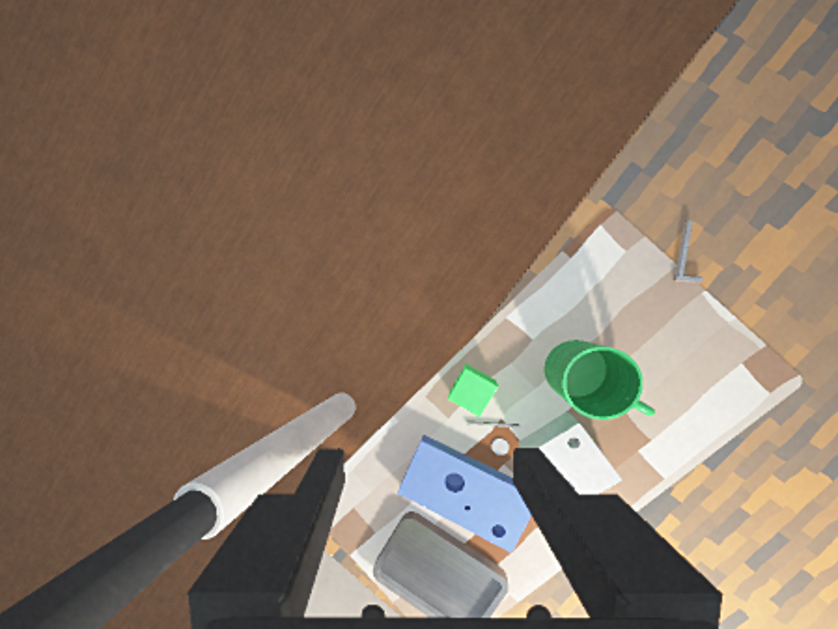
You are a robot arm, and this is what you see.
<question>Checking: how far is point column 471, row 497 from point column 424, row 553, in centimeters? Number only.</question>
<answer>11.5</answer>
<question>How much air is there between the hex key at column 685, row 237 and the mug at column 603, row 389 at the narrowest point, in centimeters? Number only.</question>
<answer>11.2</answer>
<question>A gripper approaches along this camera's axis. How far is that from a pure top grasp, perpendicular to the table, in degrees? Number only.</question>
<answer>8</answer>
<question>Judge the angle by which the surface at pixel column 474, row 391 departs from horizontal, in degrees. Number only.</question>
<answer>0</answer>
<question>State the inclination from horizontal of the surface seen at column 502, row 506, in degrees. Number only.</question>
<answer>0</answer>
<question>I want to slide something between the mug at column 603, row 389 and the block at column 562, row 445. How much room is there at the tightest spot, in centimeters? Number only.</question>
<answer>1.7</answer>
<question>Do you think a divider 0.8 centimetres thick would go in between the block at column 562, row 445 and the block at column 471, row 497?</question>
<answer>yes</answer>
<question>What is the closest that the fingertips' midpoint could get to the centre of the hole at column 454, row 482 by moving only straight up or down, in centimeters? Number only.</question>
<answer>15.1</answer>
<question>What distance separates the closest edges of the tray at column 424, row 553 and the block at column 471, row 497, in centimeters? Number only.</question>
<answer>2.6</answer>
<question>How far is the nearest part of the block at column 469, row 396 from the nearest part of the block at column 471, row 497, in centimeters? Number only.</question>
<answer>6.5</answer>
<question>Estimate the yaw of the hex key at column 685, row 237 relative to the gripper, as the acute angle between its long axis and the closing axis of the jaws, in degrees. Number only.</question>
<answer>83</answer>
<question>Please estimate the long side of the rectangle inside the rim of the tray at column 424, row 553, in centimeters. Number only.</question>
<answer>14.5</answer>
